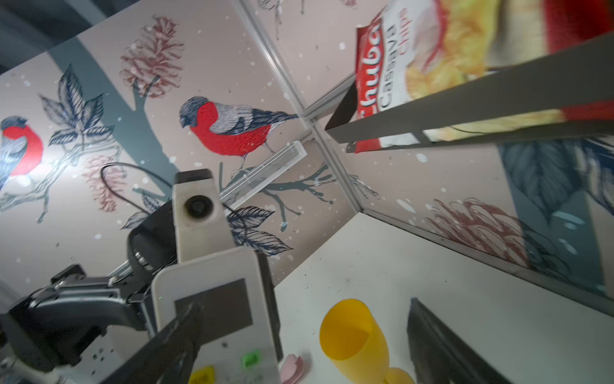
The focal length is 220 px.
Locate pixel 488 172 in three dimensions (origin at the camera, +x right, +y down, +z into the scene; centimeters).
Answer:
(31.4, -2.7, 37.1)

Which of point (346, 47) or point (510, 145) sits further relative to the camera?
point (346, 47)

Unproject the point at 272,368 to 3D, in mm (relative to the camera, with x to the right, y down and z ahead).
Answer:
(-19, 97, 124)

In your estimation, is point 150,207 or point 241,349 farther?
point 150,207

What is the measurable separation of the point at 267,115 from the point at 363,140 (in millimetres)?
546

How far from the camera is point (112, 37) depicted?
632mm

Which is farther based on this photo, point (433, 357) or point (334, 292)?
point (334, 292)

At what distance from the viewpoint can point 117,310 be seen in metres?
0.273

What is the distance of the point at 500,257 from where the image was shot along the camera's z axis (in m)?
0.439

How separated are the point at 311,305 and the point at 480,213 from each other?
0.461m

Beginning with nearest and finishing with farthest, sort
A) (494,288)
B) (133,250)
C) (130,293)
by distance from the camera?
(133,250) → (130,293) → (494,288)

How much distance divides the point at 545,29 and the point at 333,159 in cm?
72.7

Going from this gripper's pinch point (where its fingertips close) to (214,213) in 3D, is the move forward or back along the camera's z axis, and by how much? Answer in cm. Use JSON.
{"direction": "forward", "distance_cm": 8.0}

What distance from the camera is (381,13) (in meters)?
0.269

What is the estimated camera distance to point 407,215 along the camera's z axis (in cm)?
66.1

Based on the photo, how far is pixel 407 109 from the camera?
207 mm

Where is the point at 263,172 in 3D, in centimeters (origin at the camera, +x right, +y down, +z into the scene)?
(-14.5, -5.4, 74.1)

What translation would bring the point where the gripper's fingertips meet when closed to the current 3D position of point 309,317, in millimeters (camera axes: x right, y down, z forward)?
(11, 274, 486)

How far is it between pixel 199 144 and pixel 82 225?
1.352 ft

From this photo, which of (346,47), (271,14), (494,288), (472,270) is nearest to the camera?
(494,288)

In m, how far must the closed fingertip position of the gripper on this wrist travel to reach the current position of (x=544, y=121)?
0.184

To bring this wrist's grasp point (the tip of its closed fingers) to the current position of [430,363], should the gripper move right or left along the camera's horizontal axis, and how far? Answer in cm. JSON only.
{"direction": "right", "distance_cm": 4.7}

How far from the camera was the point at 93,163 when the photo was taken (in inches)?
25.59

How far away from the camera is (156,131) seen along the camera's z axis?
0.690 m

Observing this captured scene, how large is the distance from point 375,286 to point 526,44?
1.681 ft

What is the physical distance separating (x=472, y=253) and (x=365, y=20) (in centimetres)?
50.5

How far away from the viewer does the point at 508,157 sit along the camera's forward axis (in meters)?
0.330
